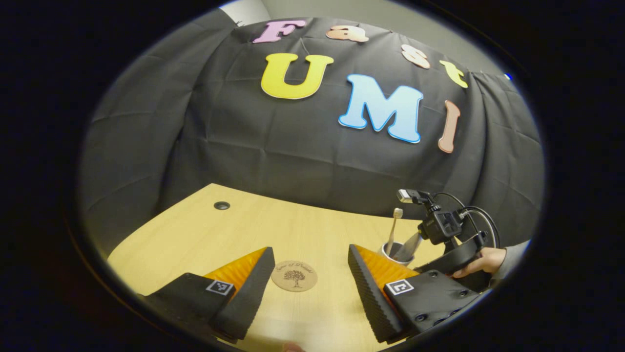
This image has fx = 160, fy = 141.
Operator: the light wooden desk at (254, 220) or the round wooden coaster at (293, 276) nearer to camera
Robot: the round wooden coaster
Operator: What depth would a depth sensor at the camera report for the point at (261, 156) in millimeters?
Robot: 725 mm
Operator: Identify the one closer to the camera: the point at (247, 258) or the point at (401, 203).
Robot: the point at (247, 258)
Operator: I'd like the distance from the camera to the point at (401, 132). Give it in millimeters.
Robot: 661 mm
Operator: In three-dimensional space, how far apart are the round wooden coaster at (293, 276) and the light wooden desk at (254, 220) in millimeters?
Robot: 255 mm
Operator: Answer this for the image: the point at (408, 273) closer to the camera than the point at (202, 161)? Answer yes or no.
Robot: yes
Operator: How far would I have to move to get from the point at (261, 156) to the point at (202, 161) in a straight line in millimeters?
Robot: 371 mm
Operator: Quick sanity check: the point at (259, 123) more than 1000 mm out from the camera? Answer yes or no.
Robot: no
